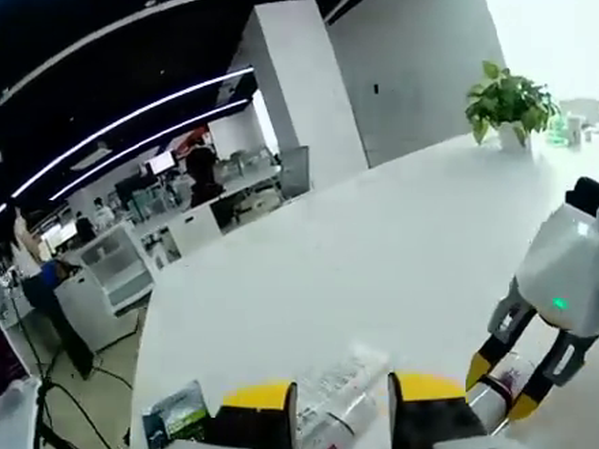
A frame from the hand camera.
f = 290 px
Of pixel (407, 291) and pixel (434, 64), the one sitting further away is pixel (434, 64).
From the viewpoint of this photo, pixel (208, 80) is 4.61 m away.
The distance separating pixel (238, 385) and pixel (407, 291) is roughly 0.29 m.
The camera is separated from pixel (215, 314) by 0.55 m.
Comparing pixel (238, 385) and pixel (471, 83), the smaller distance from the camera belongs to pixel (238, 385).
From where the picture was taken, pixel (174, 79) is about 4.25 m away.
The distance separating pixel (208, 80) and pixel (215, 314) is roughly 5.16 m.
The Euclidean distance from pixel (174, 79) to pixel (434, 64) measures 4.11 m.
